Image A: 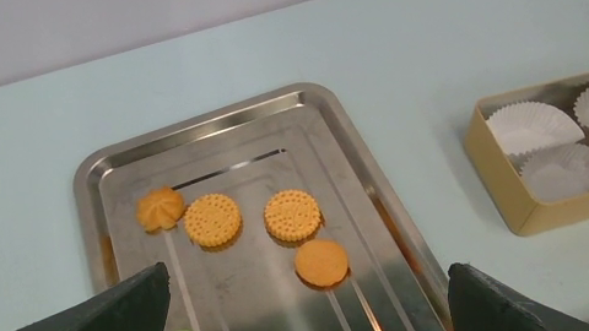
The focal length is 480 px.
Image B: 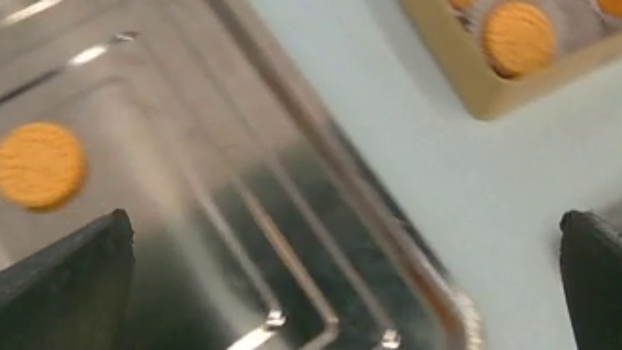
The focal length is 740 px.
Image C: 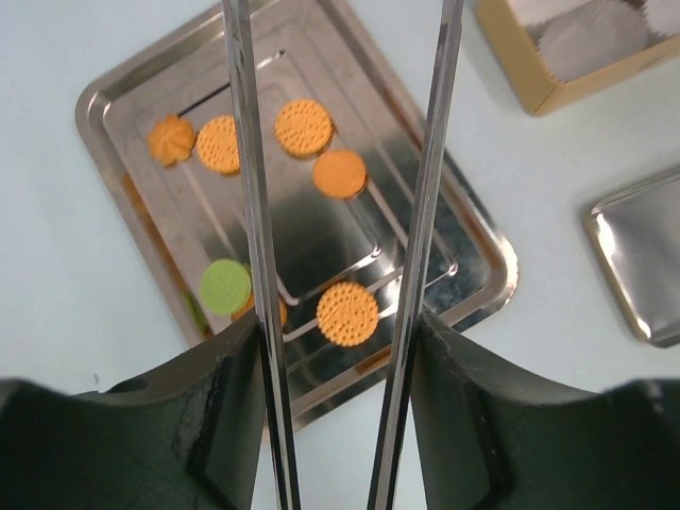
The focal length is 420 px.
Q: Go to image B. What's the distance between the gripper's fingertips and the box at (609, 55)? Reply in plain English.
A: About 13.9 inches from the box at (609, 55).
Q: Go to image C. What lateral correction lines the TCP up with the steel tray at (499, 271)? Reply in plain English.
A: Roughly 4.9 inches to the right for the steel tray at (499, 271).
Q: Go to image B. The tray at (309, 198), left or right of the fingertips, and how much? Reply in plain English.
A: Looks like 0.9 inches to the left.
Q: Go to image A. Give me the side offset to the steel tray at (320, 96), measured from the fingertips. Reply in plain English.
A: Around 0.5 inches to the right.
